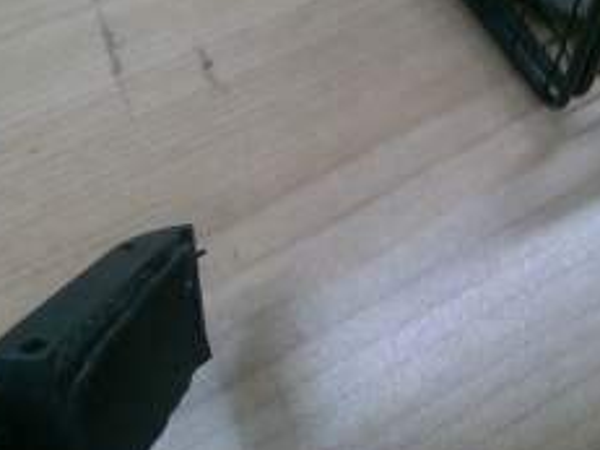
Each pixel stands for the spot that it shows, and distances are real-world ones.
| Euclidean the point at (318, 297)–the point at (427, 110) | 1.9 in. |
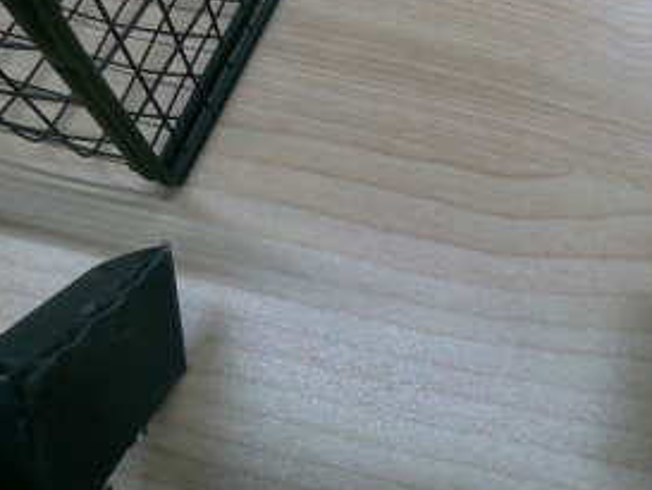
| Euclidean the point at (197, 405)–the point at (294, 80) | 3.0 in. |
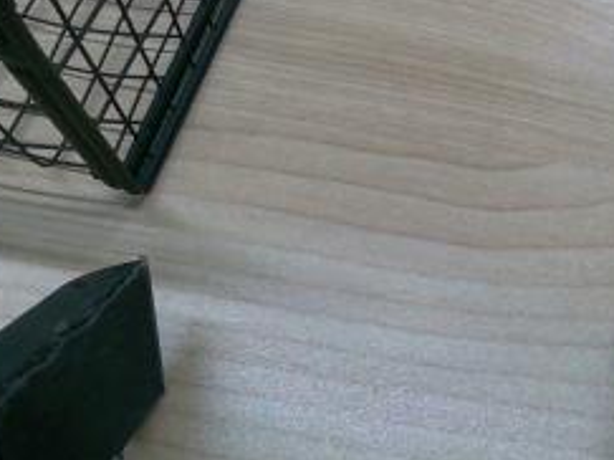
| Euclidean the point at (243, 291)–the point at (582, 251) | 2.6 in. |
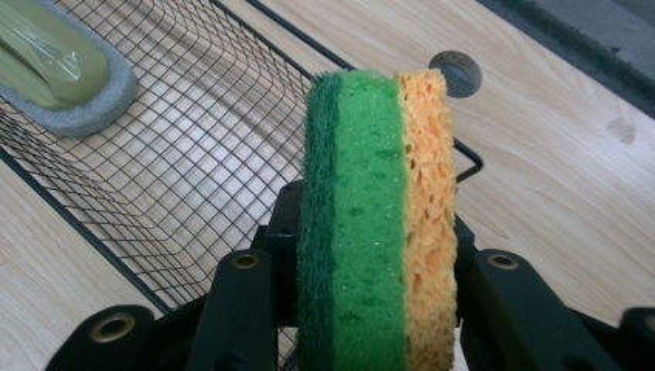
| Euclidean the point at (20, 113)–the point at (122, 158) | 3.5 in. |
